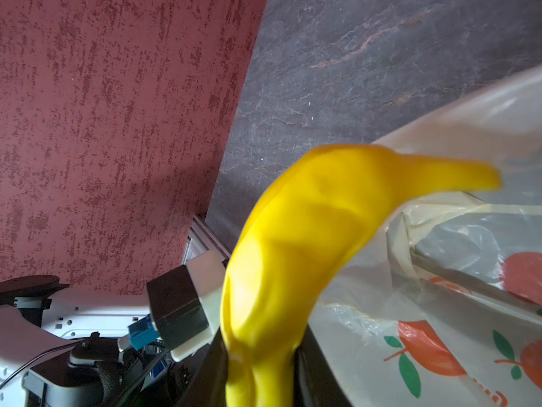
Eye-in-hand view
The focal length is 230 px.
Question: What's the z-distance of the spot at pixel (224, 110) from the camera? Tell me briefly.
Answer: Along the camera's viewing axis, the spot at pixel (224, 110) is 63.4 cm out.

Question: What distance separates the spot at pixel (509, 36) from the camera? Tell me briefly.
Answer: The camera is separated from the spot at pixel (509, 36) by 24.4 cm.

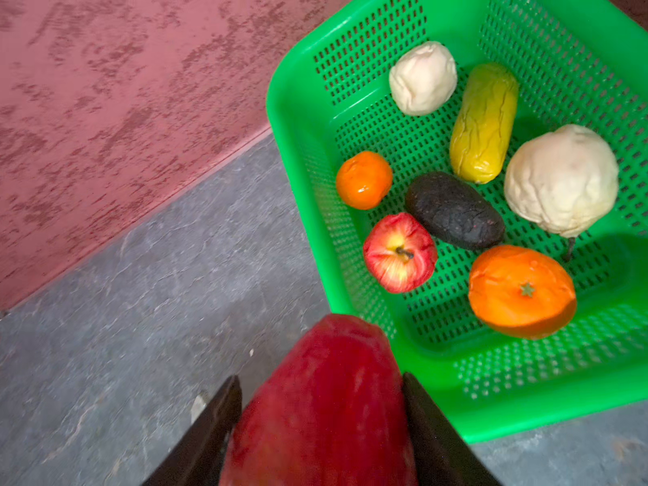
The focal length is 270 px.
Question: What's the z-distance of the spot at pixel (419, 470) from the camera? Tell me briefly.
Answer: Along the camera's viewing axis, the spot at pixel (419, 470) is 7.7 cm out.

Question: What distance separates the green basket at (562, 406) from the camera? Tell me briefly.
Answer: The camera is separated from the green basket at (562, 406) by 16.1 cm.

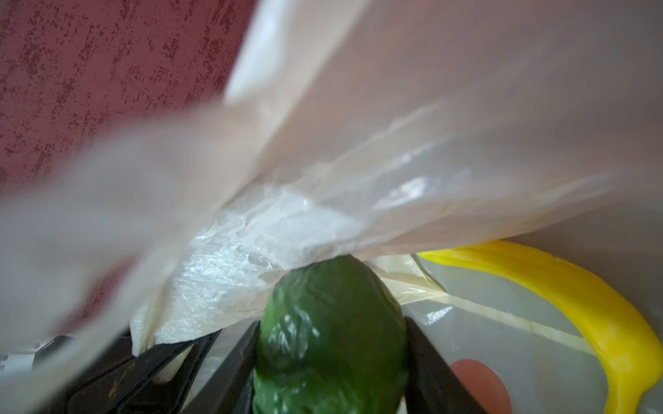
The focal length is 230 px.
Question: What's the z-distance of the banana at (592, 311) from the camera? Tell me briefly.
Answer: Along the camera's viewing axis, the banana at (592, 311) is 15.8 cm out.

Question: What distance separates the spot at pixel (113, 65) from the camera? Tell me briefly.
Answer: The camera is separated from the spot at pixel (113, 65) by 43.9 cm.

